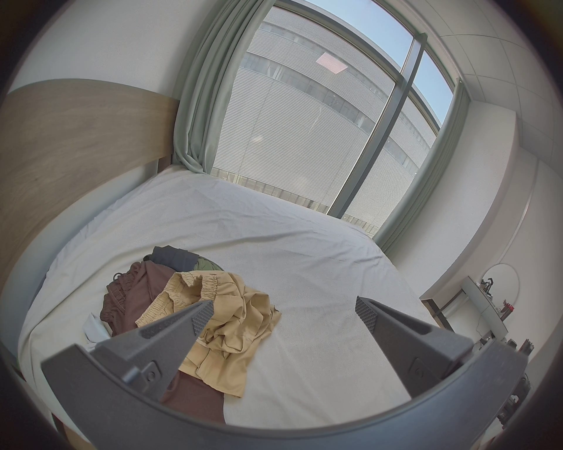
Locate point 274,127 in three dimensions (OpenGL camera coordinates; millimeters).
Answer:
(-56, 804, -1116)

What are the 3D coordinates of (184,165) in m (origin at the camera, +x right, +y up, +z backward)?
(-0.715, 0.440, -0.956)

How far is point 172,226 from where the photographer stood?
0.517 metres

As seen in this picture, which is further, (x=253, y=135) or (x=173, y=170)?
(x=253, y=135)

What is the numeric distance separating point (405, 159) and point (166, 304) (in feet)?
7.044

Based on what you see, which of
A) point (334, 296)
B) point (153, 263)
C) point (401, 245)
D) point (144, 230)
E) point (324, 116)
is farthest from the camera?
point (401, 245)

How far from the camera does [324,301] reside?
0.537m

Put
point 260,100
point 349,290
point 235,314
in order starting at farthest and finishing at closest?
point 260,100 > point 349,290 > point 235,314

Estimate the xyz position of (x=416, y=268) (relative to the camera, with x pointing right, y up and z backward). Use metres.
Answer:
(1.730, -0.556, -1.511)

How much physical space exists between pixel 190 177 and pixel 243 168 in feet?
1.559

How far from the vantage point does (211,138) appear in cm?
93.4

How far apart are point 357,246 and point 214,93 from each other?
1506 mm

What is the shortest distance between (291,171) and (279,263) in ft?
3.236

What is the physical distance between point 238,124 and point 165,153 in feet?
1.950

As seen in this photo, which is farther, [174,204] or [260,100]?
[260,100]

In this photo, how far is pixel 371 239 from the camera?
1452 mm

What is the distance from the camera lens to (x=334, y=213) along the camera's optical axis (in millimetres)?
1580

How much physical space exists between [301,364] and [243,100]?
1521mm

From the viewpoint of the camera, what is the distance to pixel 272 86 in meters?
0.930

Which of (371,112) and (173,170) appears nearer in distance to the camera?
(173,170)

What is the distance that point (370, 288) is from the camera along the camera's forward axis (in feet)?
2.366

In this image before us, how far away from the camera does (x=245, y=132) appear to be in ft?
3.597

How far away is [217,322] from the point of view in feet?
0.807
